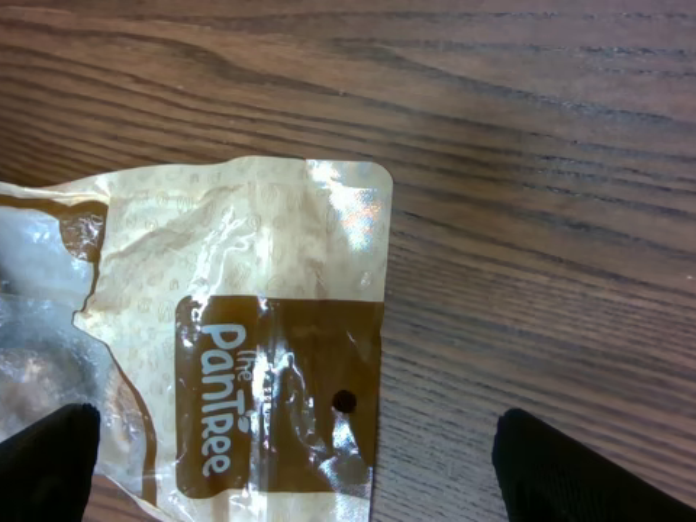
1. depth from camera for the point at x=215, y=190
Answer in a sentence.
The distance from the camera to the point at x=215, y=190 is 15.4 centimetres.
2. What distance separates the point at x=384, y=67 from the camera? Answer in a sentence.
Measured from the camera, the point at x=384, y=67 is 14.1 centimetres away.
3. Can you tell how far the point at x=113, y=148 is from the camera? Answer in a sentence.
The distance from the camera to the point at x=113, y=148 is 16.8 centimetres.
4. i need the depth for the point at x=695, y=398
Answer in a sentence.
The distance from the camera to the point at x=695, y=398 comes out to 13.7 centimetres.
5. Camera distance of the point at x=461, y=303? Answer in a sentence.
Seen from the camera, the point at x=461, y=303 lies at a depth of 14.7 centimetres.
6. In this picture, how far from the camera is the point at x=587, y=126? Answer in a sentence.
In this image, the depth of the point at x=587, y=126 is roughly 13.1 centimetres.
